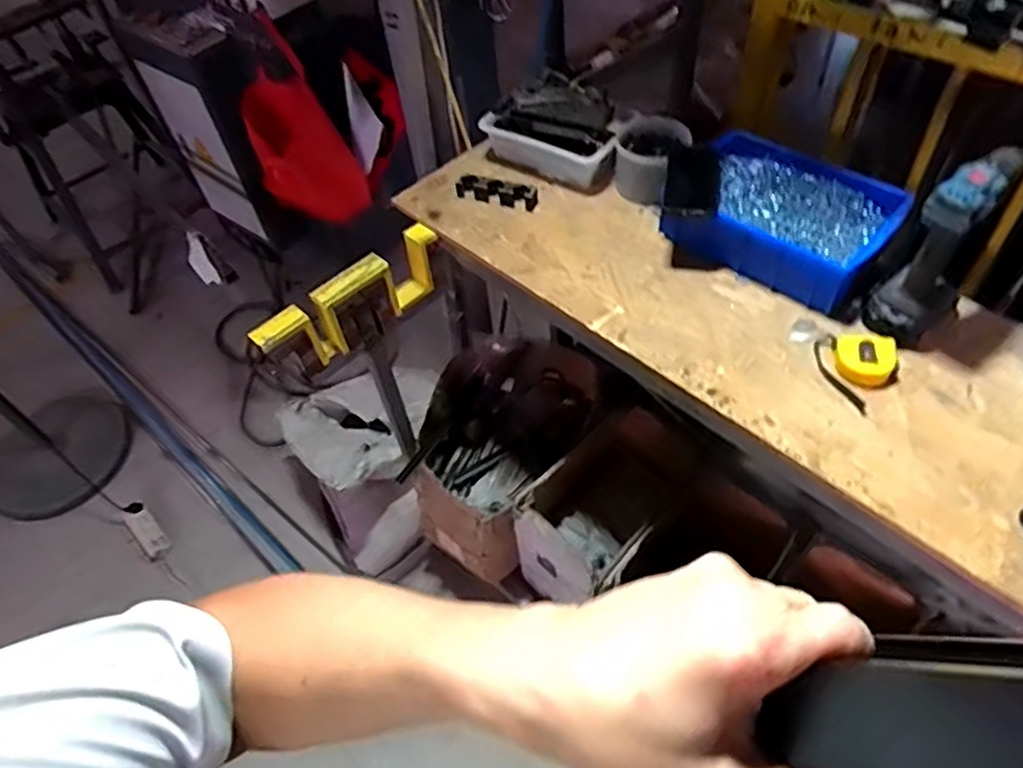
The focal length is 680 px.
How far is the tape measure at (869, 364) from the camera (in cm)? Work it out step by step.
Edge pixels: (833, 360), (898, 360)
Physical size ≈ 8.1 cm
Size in the image = 898 − 833 = 65 px
Distance from the camera = focal length × physical size / size in the image = 680 × 8.1 / 65 = 84.7 cm
